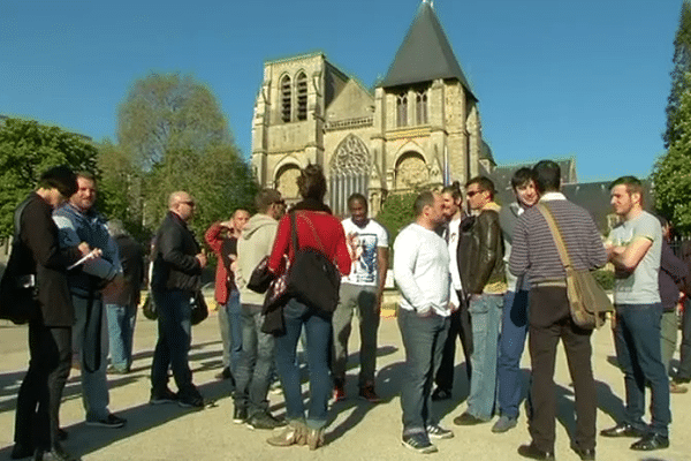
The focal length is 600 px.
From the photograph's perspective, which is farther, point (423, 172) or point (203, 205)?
point (423, 172)

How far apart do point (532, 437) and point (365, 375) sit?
2068 mm

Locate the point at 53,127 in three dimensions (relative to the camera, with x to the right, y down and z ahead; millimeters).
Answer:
(-17834, -6296, 36656)

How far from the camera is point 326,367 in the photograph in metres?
4.30

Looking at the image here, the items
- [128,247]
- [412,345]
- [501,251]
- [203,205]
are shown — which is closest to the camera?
[412,345]

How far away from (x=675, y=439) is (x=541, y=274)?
1833 millimetres

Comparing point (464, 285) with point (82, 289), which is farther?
point (464, 285)

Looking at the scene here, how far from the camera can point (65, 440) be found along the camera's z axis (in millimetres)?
4340

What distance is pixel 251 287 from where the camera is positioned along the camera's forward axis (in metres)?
4.54

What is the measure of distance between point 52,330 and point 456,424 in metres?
3.14

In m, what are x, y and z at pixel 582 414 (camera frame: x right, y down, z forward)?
(1.56, 1.21, 3.96)

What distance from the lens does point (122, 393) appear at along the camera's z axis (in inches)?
241

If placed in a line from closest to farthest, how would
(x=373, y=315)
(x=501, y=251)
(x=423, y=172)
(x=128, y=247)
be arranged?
1. (x=501, y=251)
2. (x=373, y=315)
3. (x=128, y=247)
4. (x=423, y=172)

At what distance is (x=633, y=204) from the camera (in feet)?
15.1

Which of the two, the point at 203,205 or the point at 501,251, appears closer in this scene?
the point at 501,251

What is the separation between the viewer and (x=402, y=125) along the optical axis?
43.2 meters

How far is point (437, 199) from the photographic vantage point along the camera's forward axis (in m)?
4.51

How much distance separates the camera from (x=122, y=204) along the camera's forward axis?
36.0 m

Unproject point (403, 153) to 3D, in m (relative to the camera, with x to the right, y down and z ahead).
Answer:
(4.14, -5.46, 42.75)

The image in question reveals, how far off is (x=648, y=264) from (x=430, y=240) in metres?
1.72

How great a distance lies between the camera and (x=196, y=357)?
868 cm

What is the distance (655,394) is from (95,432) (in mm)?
4181

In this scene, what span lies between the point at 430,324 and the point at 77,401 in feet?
11.9
